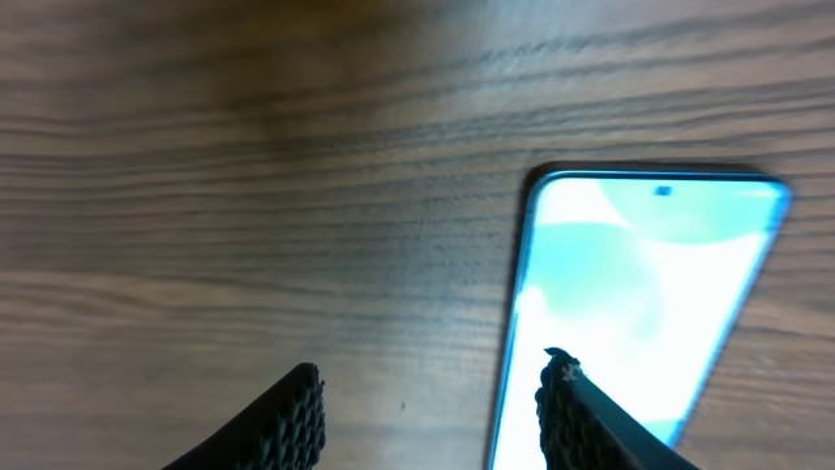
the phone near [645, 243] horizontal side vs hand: Right.
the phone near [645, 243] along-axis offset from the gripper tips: 46 mm.
